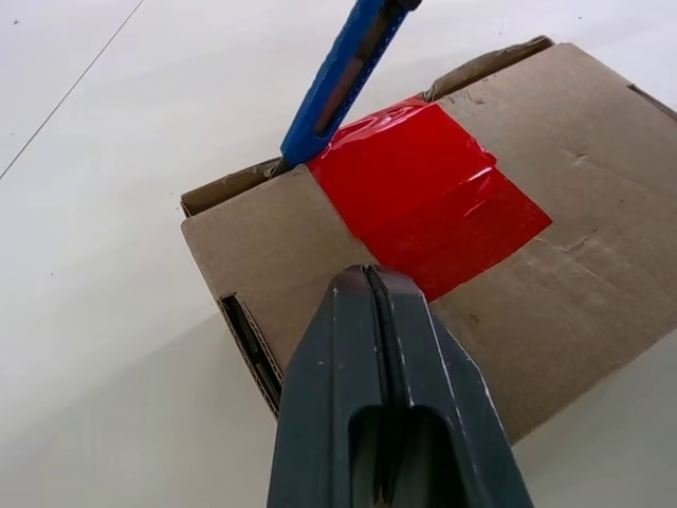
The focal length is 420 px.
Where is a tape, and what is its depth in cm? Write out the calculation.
Location: (428, 195)
Endpoints: (357, 122), (488, 267)
Apparent size = √((488 - 357)² + (267 - 122)²) = 195 px
Actual size ≈ 5.7 cm
Depth = focal length · actual size / apparent size = 420 · 5.7 / 195 = 12.3 cm
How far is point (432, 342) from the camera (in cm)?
6.5
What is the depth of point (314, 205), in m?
0.116
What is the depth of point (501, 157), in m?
0.122
